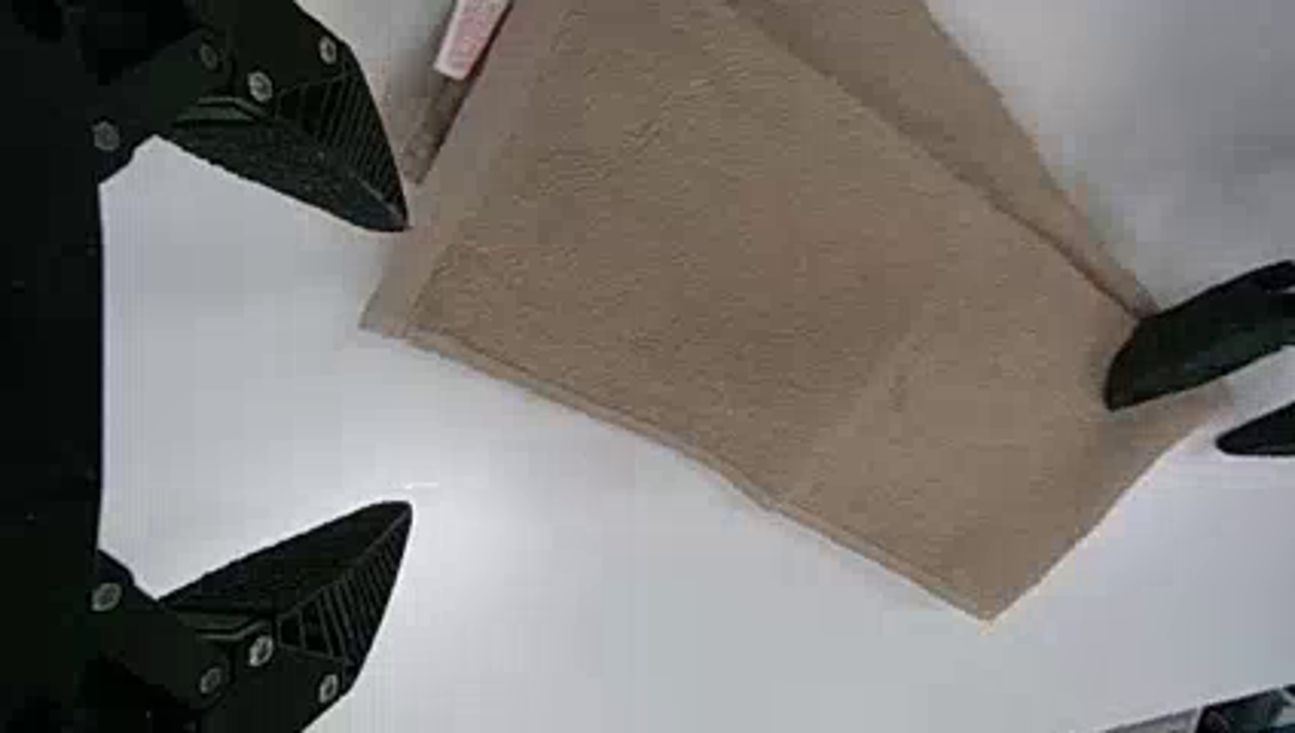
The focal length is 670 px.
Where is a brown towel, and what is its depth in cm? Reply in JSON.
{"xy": [704, 255], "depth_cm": 26.9}
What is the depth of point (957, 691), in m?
0.444
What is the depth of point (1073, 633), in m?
0.437
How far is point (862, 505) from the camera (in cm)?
33.4
